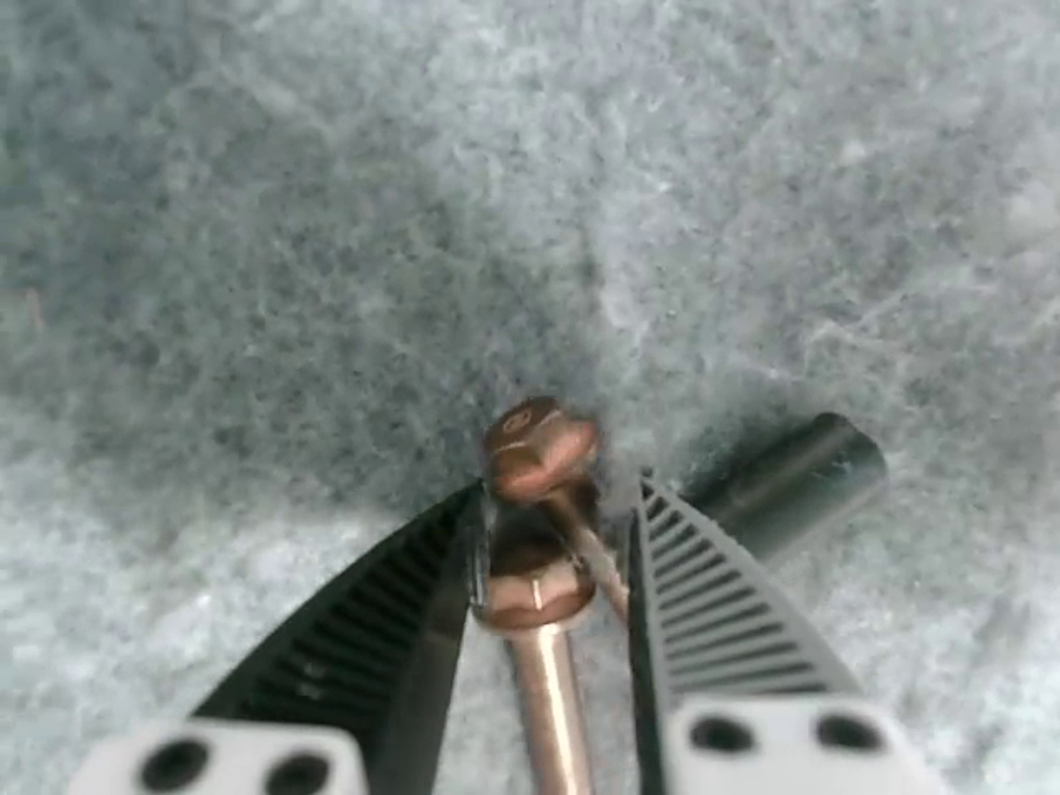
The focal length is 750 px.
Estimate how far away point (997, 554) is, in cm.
15.2
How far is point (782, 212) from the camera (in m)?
0.129
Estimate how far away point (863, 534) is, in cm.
14.3
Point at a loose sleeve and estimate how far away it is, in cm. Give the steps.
Pixel: (794, 481)
Opposite edges: (764, 446), (815, 525)
Size in the image = √((815 − 764)² + (525 − 446)²) = 94 px
Physical size ≈ 1.6 cm
Depth = focal length × physical size / size in the image = 750 × 1.6 / 94 = 12.8 cm
